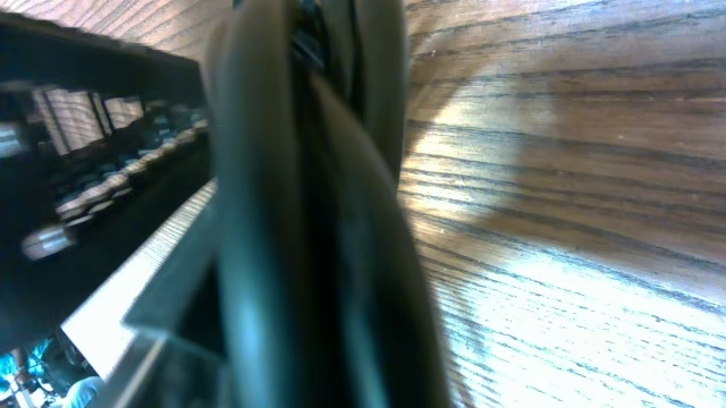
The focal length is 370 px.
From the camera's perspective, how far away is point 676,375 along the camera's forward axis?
3.61 inches

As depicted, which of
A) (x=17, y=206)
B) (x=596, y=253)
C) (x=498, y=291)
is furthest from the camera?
(x=498, y=291)

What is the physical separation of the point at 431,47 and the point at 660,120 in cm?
6.0

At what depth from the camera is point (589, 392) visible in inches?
4.18

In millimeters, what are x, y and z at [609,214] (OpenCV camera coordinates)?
(63, 3, 92)

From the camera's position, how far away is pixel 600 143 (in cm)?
8.9

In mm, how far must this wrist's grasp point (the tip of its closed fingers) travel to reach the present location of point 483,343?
53

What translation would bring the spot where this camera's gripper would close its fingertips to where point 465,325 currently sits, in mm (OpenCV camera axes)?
(37, 8, 32)

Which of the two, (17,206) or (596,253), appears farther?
(596,253)

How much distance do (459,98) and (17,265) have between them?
112mm

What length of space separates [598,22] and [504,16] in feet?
0.07

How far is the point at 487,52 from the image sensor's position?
0.327 feet

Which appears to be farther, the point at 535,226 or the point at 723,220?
the point at 535,226

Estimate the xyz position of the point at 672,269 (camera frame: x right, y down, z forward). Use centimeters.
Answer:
(7.4, 1.6, 8.6)

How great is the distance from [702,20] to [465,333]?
0.10 metres

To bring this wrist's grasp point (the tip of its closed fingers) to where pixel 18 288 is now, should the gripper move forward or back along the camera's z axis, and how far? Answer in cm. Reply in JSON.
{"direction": "back", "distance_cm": 2.2}

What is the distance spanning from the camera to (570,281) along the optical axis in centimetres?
10.2

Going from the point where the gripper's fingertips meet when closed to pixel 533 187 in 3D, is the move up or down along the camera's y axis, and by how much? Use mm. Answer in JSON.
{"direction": "up", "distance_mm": 39}

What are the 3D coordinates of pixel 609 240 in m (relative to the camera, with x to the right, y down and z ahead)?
(0.064, 0.010, 0.093)

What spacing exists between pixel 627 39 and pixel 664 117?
19 mm

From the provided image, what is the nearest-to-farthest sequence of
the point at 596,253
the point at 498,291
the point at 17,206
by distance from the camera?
the point at 17,206 → the point at 596,253 → the point at 498,291

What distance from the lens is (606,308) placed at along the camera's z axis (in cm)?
9.7

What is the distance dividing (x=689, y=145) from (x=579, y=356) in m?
0.06

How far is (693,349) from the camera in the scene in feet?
0.29

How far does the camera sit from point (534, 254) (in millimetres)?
106

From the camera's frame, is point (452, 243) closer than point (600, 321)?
No

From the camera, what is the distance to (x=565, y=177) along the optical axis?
0.313 feet
